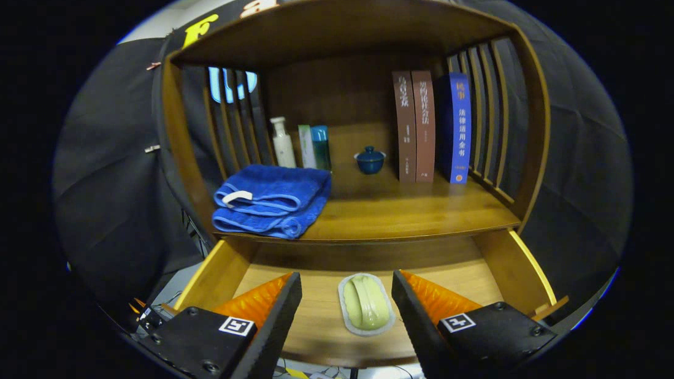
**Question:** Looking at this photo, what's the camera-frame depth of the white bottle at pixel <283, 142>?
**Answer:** It's roughly 467mm from the lens.

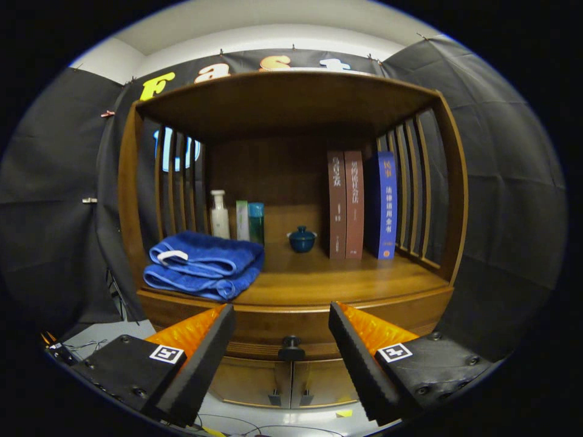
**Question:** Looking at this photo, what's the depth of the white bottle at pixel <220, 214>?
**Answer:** It's roughly 483mm from the lens.

